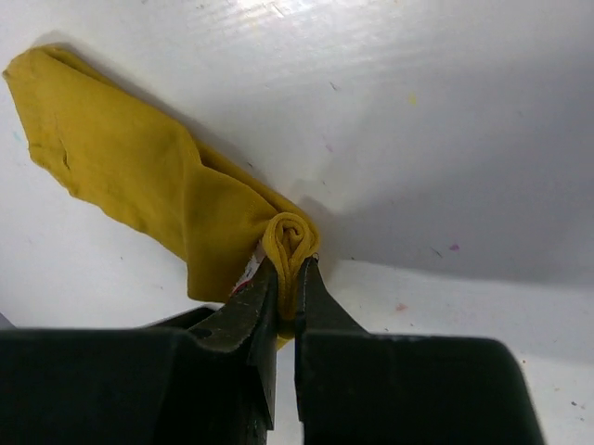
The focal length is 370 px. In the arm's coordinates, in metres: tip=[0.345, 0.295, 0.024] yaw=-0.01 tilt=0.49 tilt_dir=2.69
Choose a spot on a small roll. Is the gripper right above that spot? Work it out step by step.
Small roll: pixel (290, 234)
Spot straight below the gripper: (303, 248)
Error right in the image: about 0.001 m
Error up in the image: about 0.018 m
Image right, in the arm's axes = (cos(yaw), sin(yaw)) = (cos(-0.01), sin(-0.01)) = (1.000, -0.010)
Image up, in the arm's axes = (-sin(yaw), cos(yaw)) = (0.010, 1.000)
Move = error right * image right + error up * image up = 0.001 * (1.000, -0.010) + 0.018 * (0.010, 1.000) = (0.001, 0.018) m
Target = tip + move = (0.345, 0.295) + (0.001, 0.018) = (0.346, 0.313) m
Length of the move = sqrt(0.001^2 + 0.018^2) = 0.018 m
Lined up (within 0.02 m)? 0.018 < 0.02, so yes
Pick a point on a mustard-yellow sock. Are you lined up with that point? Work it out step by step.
Mustard-yellow sock: pixel (130, 167)
Spot straight below the gripper: (303, 248)
Error right in the image: about -0.081 m
Error up in the image: about 0.025 m
Image right, in the arm's axes = (cos(yaw), sin(yaw)) = (cos(-0.01), sin(-0.01)) = (1.000, -0.010)
Image up, in the arm's axes = (-sin(yaw), cos(yaw)) = (0.010, 1.000)
Move = error right * image right + error up * image up = -0.081 * (1.000, -0.010) + 0.025 * (0.010, 1.000) = (-0.081, 0.026) m
Target = tip + move = (0.345, 0.295) + (-0.081, 0.026) = (0.264, 0.321) m
Length of the move = sqrt((-0.081)^2 + 0.026^2) = 0.085 m
Lined up (within 0.02 m)? 0.085 >= 0.02, so no
